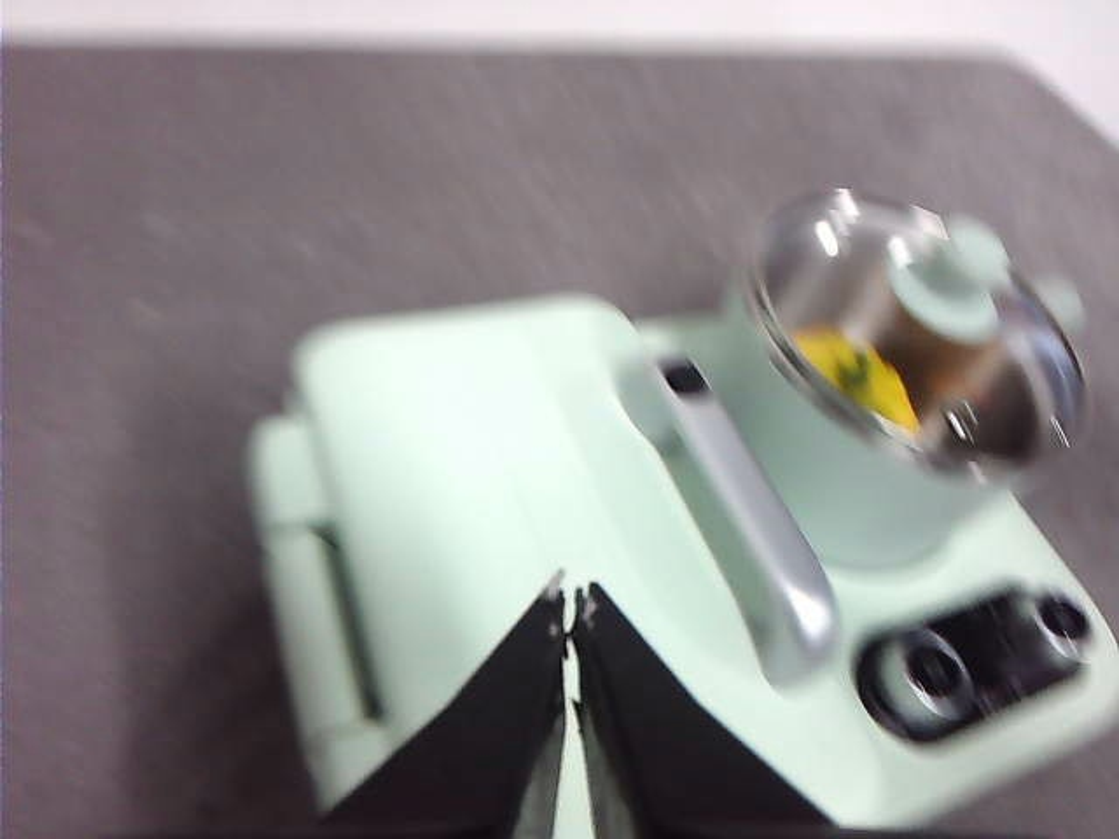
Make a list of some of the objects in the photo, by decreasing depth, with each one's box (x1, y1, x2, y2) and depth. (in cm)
1. yellow toy food: [796, 327, 920, 432], 38.3 cm
2. mint green toy pot: [706, 189, 1084, 566], 38.1 cm
3. mint green toy stove: [248, 297, 1119, 827], 31.4 cm

